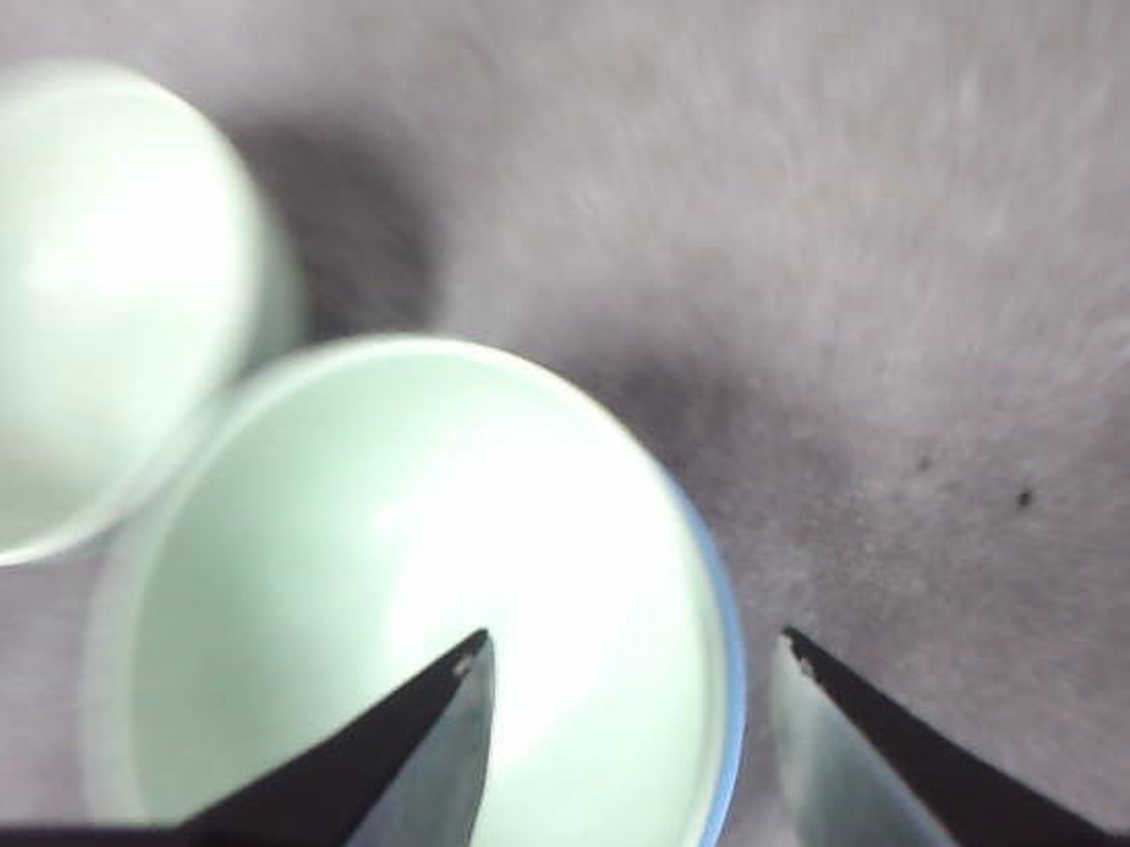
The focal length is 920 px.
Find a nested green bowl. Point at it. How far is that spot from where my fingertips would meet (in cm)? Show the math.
Where the fingertips would meet: pixel (636, 652), depth ~ 13.4 cm
Nested green bowl: pixel (397, 603), depth ~ 23.9 cm
Forward = object depth - fingertip depth = 23.9 - 13.4 = 10.5 cm
Right of the fingertips ~ -6.2 cm
Down from the fingertips ~ 0.8 cm
Straight-line distance = sqrt(forward**2 + right**2 + down**2) = sqrt(10.5**2 + (-6.2)**2 + 0.8**2) = 12.2 cm
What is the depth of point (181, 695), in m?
0.204
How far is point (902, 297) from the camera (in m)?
0.239
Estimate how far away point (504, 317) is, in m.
0.269
